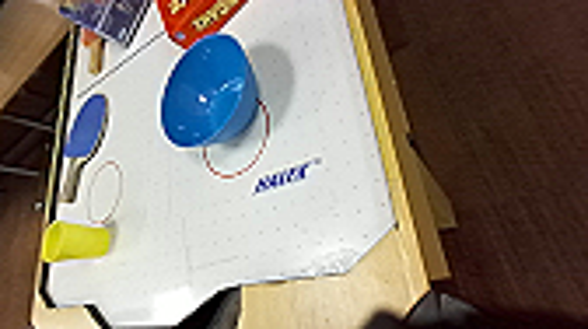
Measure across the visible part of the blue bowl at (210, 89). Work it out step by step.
Physical size ≈ 14.1 cm
Endpoints: (210, 36), (210, 141)
Apparent size = 141 - 36 = 105 px
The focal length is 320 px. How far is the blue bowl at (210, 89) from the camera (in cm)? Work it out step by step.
Distance from the camera = focal length · physical size / apparent size = 320 · 14.1 / 105 = 43.0 cm
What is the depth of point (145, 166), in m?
0.54
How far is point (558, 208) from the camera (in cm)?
83.6
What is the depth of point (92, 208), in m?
0.62
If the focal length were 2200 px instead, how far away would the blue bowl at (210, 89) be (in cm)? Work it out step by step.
Distance from the camera = focal length · physical size / apparent size = 2200 · 14.1 / 105 = 295.4 cm
